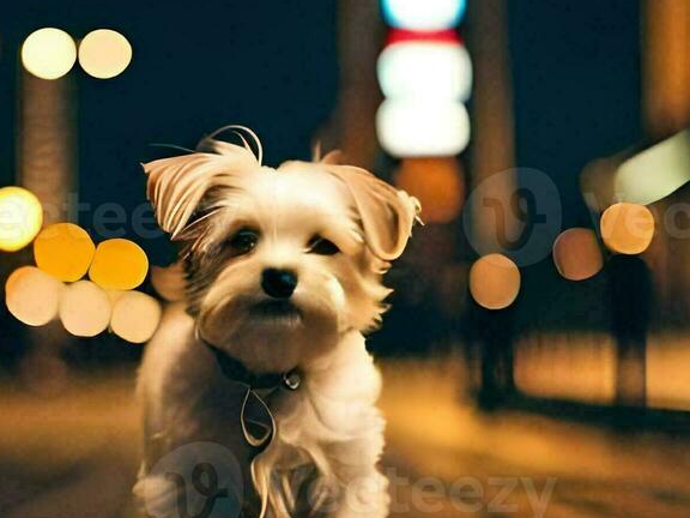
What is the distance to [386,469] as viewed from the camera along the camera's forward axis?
10.8m

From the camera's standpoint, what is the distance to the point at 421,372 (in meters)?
38.3

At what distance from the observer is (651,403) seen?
54.1ft

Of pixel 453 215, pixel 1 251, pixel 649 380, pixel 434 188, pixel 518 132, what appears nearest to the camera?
pixel 649 380

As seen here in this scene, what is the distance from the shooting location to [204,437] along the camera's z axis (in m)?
4.21

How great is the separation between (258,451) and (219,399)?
0.19 m

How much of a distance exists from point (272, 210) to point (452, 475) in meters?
6.51

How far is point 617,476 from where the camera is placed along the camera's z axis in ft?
33.3

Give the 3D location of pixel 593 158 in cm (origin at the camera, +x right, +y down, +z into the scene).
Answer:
(1062, -428, 6746)

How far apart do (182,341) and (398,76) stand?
47.3 meters

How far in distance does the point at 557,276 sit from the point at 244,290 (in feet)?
50.4

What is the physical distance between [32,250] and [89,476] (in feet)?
122

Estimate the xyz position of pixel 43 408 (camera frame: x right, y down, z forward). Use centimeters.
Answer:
(-413, 204, 2125)

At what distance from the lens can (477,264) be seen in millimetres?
18665

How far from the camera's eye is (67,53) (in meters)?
18.0

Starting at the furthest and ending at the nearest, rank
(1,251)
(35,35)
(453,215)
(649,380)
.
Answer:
1. (453,215)
2. (1,251)
3. (649,380)
4. (35,35)

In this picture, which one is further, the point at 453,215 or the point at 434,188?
the point at 434,188

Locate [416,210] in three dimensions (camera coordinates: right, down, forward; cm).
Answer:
(20, -14, 444)

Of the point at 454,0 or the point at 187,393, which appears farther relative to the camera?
the point at 454,0

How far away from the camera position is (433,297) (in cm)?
3406

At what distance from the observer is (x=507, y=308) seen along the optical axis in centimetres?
1818

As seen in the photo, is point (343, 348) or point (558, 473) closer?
point (343, 348)

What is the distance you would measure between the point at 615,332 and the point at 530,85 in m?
63.3
